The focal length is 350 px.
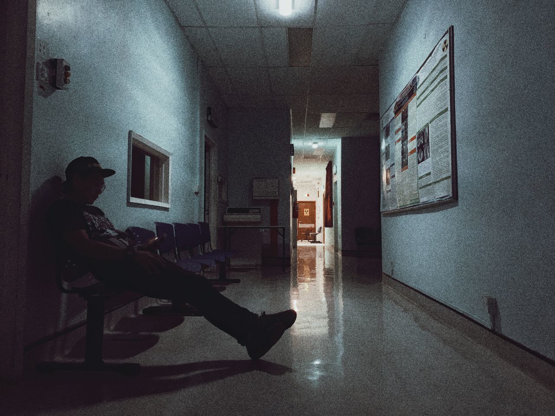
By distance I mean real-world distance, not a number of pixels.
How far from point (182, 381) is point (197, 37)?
4.30 m

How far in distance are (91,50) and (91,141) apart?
1.95 ft

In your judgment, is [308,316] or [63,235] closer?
[63,235]

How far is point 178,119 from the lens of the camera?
14.0ft

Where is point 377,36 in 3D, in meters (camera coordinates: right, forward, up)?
(1.28, 4.52, 2.21)

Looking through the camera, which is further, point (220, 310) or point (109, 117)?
point (109, 117)

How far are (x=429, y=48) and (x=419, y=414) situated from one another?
291cm

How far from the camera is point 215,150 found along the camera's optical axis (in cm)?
621

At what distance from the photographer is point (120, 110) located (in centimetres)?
273

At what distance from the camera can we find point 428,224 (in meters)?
3.09

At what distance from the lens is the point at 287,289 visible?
13.4ft

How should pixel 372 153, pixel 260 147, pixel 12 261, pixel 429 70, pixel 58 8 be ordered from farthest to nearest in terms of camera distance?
pixel 372 153 > pixel 260 147 > pixel 429 70 > pixel 58 8 > pixel 12 261

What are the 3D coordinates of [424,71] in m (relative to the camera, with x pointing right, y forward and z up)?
(1.31, 3.14, 1.22)

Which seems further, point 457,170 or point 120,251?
point 457,170

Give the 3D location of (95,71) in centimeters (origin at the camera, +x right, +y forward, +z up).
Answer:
(-122, 237, 92)

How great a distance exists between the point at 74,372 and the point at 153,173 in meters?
2.54

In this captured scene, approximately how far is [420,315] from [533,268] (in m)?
1.39

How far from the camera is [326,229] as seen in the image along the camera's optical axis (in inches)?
590

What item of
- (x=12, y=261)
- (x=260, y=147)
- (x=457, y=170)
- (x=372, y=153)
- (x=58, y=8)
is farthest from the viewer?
(x=372, y=153)

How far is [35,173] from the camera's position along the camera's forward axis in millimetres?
1819

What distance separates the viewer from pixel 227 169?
715 cm

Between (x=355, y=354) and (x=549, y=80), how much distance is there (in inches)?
64.3

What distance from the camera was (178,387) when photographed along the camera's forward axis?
1555 mm
